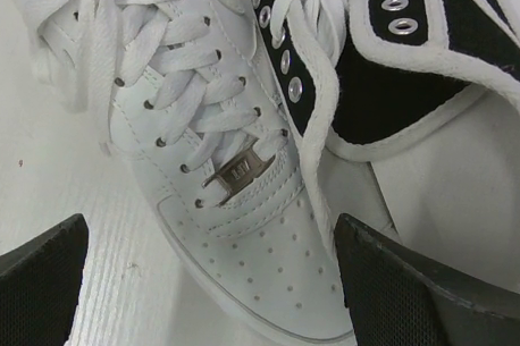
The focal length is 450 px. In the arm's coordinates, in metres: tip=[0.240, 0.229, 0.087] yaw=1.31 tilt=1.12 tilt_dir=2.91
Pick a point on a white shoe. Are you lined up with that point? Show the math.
White shoe: pixel (217, 176)
Going straight down, the gripper lands at: (211, 231)
Offset right in the image ≈ 0.002 m
Offset up in the image ≈ 0.019 m
Image right, in the arm's axes = (cos(yaw), sin(yaw)) = (cos(1.31), sin(1.31)) = (0.258, 0.966)
Image up, in the arm's axes = (-sin(yaw), cos(yaw)) = (-0.966, 0.258)
Move = offset right * image right + offset up * image up = 0.002 * (0.258, 0.966) + 0.019 * (-0.966, 0.258) = (-0.018, 0.007) m
Target = tip + move = (0.240, 0.229) + (-0.018, 0.007) = (0.222, 0.236) m
Distance to move = sqrt((-0.018)^2 + 0.007^2) = 0.019 m
Lined up (within 0.02 m)? 0.019 < 0.02, so yes
